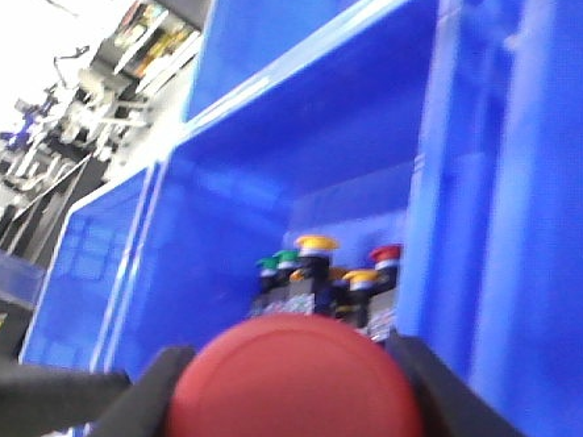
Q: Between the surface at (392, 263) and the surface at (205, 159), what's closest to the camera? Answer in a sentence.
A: That's the surface at (392, 263).
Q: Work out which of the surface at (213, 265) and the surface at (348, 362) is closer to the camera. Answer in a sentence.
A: The nearer one is the surface at (348, 362).
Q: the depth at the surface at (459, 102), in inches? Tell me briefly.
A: Maybe 12.2 inches.
